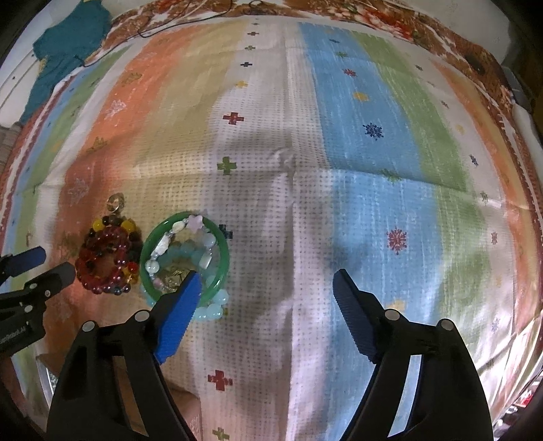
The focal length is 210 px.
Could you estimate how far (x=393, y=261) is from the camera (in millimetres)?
145

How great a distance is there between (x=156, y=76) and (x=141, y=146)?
142mm

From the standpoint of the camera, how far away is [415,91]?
8.55 inches

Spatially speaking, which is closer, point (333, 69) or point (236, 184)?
point (236, 184)

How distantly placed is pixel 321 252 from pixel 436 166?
6.87 inches

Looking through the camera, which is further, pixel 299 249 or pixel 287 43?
pixel 287 43

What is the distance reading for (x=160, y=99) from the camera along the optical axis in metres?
0.200

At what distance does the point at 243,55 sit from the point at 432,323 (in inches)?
15.19

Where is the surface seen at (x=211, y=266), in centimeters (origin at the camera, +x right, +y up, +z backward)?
(-4.1, -3.1, -13.9)

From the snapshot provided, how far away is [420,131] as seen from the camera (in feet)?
0.620

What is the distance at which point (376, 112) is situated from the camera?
19.3cm

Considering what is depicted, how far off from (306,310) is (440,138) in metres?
0.265

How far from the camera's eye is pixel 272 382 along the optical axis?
11.7 cm

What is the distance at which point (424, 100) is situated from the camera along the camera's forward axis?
0.212 metres

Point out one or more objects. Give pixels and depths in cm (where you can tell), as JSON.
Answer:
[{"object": "green bangle", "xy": [185, 254]}, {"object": "red beads", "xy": [107, 261], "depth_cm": 14.7}]

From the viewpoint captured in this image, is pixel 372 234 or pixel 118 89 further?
pixel 118 89

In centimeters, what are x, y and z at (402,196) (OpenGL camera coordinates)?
(11.7, 2.2, -15.8)

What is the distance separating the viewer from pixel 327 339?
0.129m
